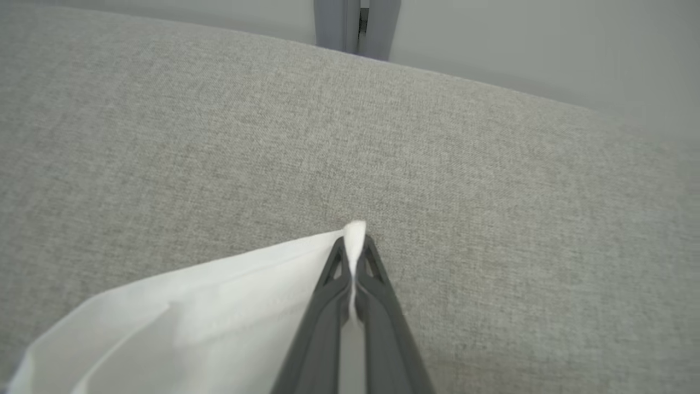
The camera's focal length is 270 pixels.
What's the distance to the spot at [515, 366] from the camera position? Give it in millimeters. 87 millimeters
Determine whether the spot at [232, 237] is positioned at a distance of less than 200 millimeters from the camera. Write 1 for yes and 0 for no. 1
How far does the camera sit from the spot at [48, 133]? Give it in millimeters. 110 millimeters
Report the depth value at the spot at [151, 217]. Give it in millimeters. 99 millimeters
